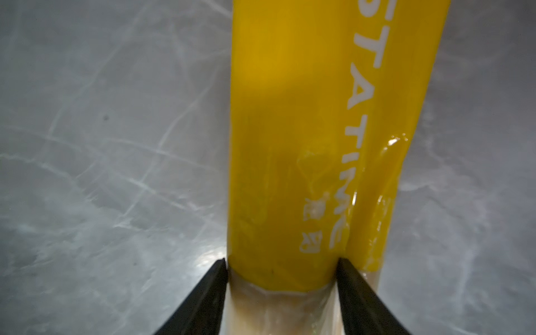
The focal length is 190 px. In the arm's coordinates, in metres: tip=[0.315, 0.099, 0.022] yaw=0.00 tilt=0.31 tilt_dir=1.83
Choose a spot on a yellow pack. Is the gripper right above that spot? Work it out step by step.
Yellow pack: at (319, 217)
Going straight down, the gripper lands at: (278, 268)
Offset right in the picture ≈ 0.017 m
Offset up in the picture ≈ 0.033 m
Picture right, in the arm's axes = (cos(yaw), sin(yaw)) = (cos(0.00), sin(0.00)) = (1.000, 0.000)
Picture up, in the arm's axes = (-sin(yaw), cos(yaw)) = (0.000, 1.000)
Move = offset right × picture right + offset up × picture up = 0.017 × (1.000, 0.000) + 0.033 × (0.000, 1.000) = (0.017, 0.033) m
New position = tip + move = (0.315, 0.099) + (0.017, 0.033) = (0.332, 0.132) m
Length of the move = √(0.017² + 0.033²) = 0.037 m
Lined up (within 0.02 m)? 0.037 ≥ 0.02, so no
